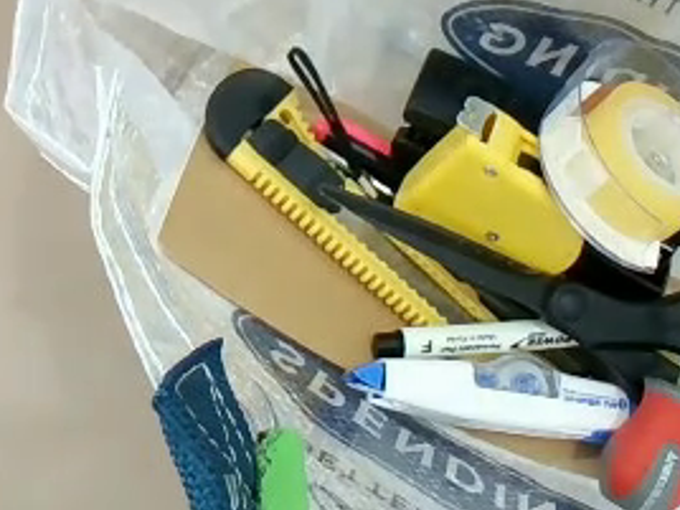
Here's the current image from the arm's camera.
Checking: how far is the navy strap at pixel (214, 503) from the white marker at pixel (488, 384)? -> 115 mm.
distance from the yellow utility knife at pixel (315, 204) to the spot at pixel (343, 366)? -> 39 mm.
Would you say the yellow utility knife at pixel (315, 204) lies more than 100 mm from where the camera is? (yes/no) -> Yes.
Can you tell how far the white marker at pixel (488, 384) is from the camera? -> 222 mm.
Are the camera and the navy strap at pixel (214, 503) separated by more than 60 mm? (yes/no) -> Yes.
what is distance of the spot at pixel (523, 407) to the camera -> 223 mm.
